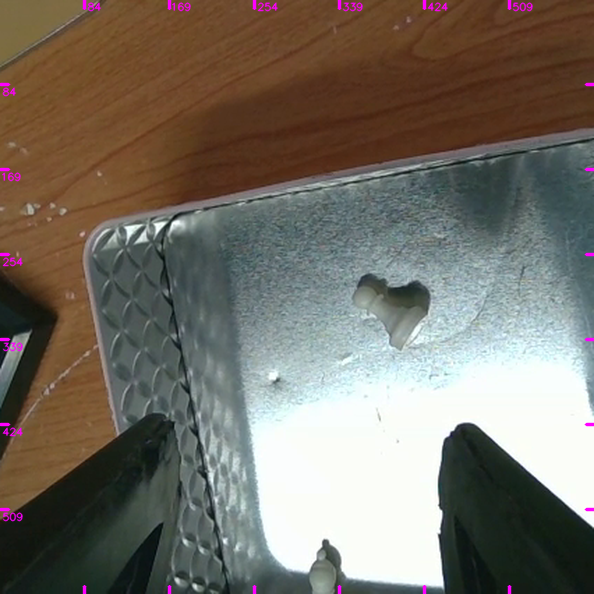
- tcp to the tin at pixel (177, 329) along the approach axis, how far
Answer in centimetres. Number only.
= 10.2
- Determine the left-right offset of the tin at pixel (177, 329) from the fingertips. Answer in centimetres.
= 5.3 left
